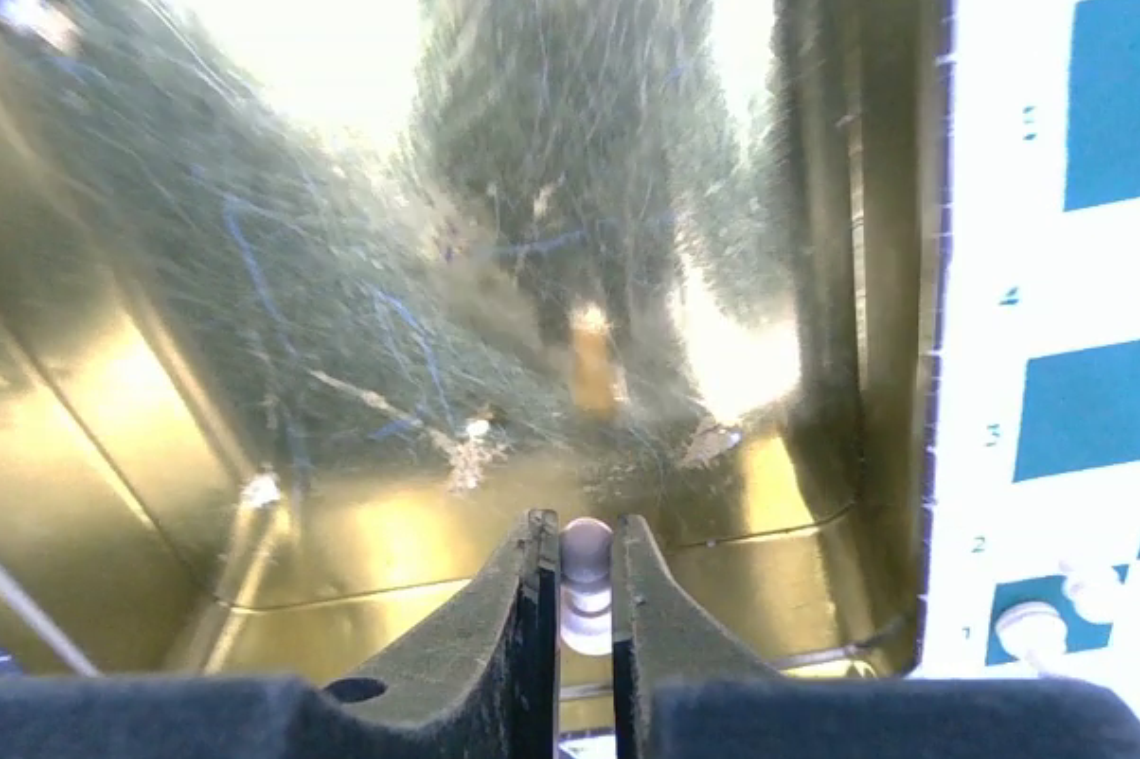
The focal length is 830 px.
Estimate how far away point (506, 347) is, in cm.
16.9
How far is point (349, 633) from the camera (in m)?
0.206
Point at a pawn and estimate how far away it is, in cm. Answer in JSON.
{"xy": [1029, 627], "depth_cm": 22.6}
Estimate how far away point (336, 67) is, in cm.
13.5
